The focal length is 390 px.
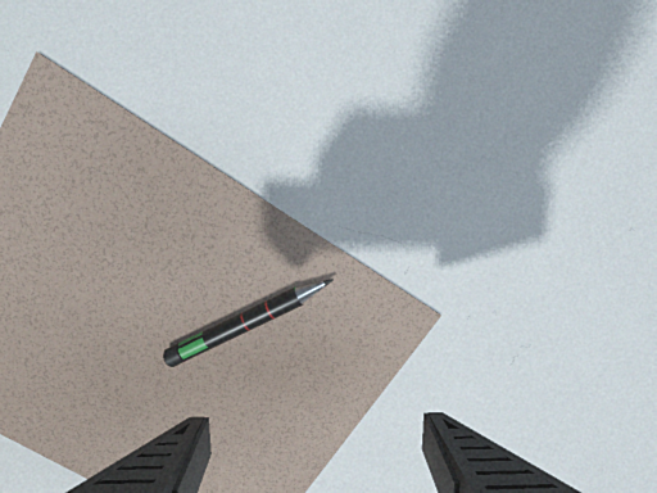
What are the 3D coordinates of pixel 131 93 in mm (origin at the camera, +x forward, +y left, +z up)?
(207, 104, 81)

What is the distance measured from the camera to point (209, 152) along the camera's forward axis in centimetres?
21.3

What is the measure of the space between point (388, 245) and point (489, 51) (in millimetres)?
114

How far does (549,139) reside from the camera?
0.213m

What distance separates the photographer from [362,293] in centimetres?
22.9

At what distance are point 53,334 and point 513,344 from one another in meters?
0.276

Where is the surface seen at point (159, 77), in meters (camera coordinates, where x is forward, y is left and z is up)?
(0.205, 0.088, 0.088)

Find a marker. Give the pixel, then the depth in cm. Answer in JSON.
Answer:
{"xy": [241, 324], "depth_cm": 22.0}

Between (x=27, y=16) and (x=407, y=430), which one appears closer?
(x=27, y=16)

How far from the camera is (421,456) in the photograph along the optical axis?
255mm

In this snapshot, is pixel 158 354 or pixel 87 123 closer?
pixel 87 123

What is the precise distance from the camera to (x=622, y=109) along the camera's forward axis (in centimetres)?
21.0

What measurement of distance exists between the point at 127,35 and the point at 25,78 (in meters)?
0.058

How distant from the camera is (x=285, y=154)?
21.4 centimetres

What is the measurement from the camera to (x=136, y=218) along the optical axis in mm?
219

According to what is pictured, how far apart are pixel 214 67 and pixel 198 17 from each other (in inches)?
0.97

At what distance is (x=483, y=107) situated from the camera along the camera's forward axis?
209 millimetres
